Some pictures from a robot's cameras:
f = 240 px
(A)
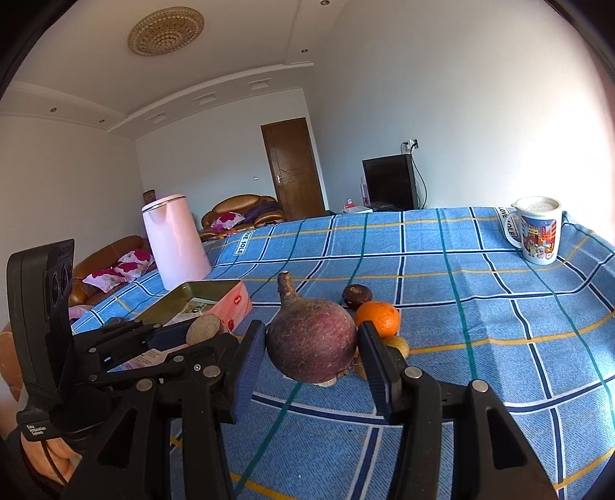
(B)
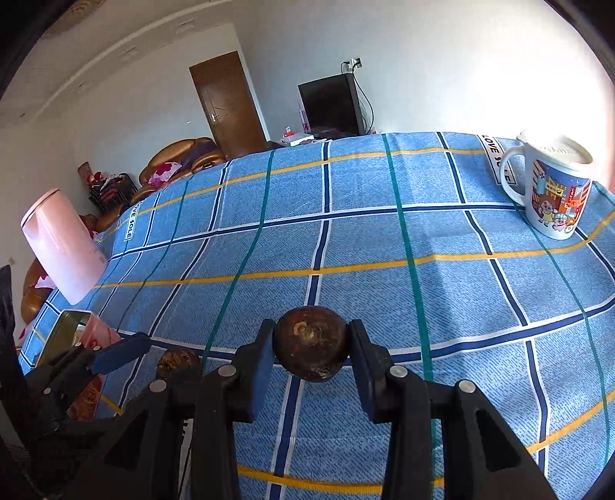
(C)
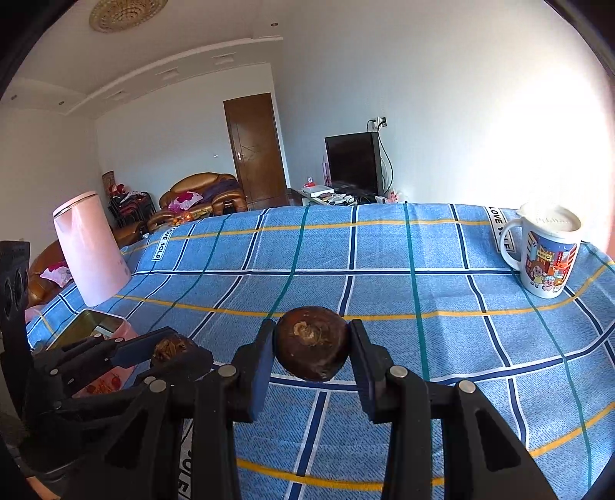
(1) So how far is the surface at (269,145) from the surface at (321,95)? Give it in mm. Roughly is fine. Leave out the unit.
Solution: 2212
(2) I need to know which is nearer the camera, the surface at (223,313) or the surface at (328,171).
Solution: surface at (223,313)
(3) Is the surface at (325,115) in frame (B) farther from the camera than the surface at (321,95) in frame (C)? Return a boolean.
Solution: false
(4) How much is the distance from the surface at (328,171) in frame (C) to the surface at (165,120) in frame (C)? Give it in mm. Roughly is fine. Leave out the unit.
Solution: 3280
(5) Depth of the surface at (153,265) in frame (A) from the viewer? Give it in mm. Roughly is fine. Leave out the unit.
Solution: 2504
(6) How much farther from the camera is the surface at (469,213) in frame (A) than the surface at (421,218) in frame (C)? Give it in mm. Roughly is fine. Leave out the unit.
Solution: 82
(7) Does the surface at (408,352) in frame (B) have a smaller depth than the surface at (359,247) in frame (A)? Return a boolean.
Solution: true
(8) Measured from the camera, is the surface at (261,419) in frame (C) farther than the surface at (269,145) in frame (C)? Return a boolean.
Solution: false
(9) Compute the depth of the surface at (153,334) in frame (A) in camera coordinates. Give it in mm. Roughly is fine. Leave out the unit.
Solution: 150
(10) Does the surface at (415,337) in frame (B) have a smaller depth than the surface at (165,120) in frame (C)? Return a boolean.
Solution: true
